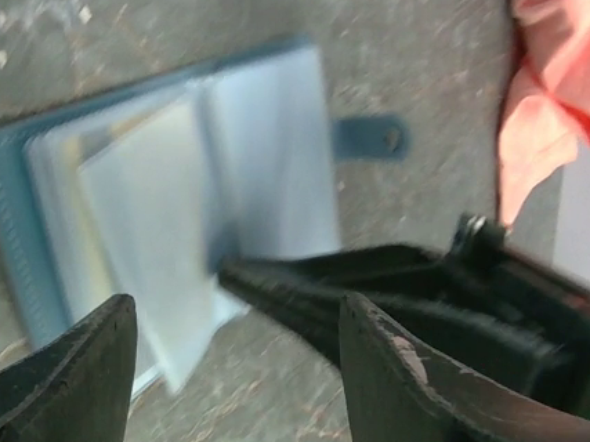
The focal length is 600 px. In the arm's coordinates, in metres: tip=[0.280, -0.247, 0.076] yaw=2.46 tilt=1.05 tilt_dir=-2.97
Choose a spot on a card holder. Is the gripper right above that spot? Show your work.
Card holder: at (173, 203)
Where the gripper would land: (84, 268)
Error right in the picture ≈ 0.036 m
Error up in the picture ≈ 0.018 m
Picture right, in the arm's axes = (cos(yaw), sin(yaw)) = (cos(2.46), sin(2.46)) = (-0.777, 0.630)
Picture up, in the arm's axes = (-sin(yaw), cos(yaw)) = (-0.630, -0.777)
Move = error right × picture right + error up × picture up = 0.036 × (-0.777, 0.630) + 0.018 × (-0.630, -0.777) = (-0.039, 0.009) m
New position = tip + move = (0.280, -0.247) + (-0.039, 0.009) = (0.241, -0.238) m
Length of the move = √((-0.039)² + 0.009²) = 0.040 m
Lined up (within 0.02 m)? 0.040 ≥ 0.02, so no
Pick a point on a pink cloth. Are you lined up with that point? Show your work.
Pink cloth: at (574, 24)
Where the gripper would land: (84, 268)
Error right in the picture ≈ 0.370 m
Error up in the picture ≈ 0.114 m
Picture right, in the arm's axes = (cos(yaw), sin(yaw)) = (cos(2.46), sin(2.46)) = (-0.777, 0.630)
Picture up, in the arm's axes = (-sin(yaw), cos(yaw)) = (-0.630, -0.777)
Move = error right × picture right + error up × picture up = 0.370 × (-0.777, 0.630) + 0.114 × (-0.630, -0.777) = (-0.359, 0.145) m
New position = tip + move = (0.280, -0.247) + (-0.359, 0.145) = (-0.079, -0.102) m
Length of the move = √((-0.359)² + 0.145²) = 0.387 m
Lined up (within 0.02 m)? 0.387 ≥ 0.02, so no
